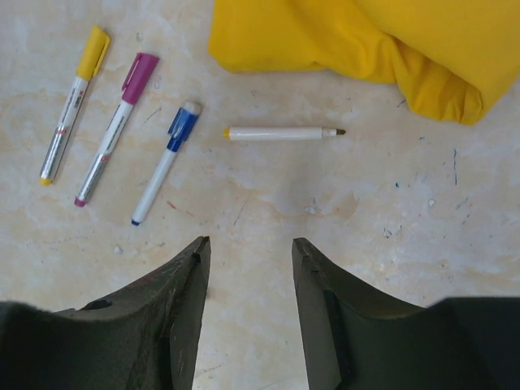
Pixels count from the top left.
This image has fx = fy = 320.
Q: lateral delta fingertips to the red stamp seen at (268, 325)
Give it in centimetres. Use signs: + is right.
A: No red stamp in this image.
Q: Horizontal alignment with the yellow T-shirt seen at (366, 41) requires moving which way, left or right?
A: right
